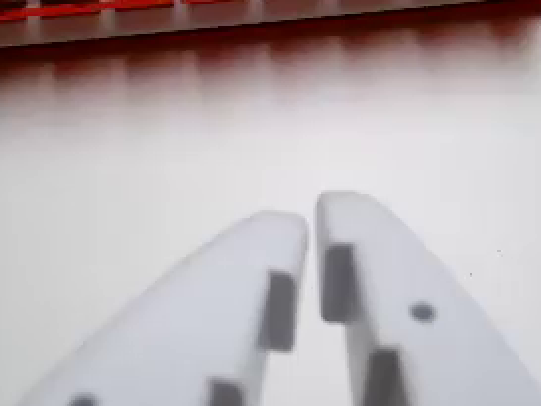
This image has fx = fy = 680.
**How far away from the viewer does the spot at pixel (133, 117) sit (centimetres)? Leave out the unit.**
27.5

**Camera-to-spot at pixel (226, 2) range (centimetres)? Leave out the unit.**
27.9

**Determine whether the spot at pixel (211, 141) is positioned at a distance of less than 50 cm from the camera. (Y/N)**
Y

**What's the camera's distance to the spot at pixel (411, 30) (centimetres)? Leave out the unit.**
29.2

**Checking: how far is the spot at pixel (343, 119) from my camera right now (centimetres)? Leave out the unit.**
27.3

**depth from camera for the spot at pixel (534, 151)
(in centimetres) Leave out the unit.**
26.6

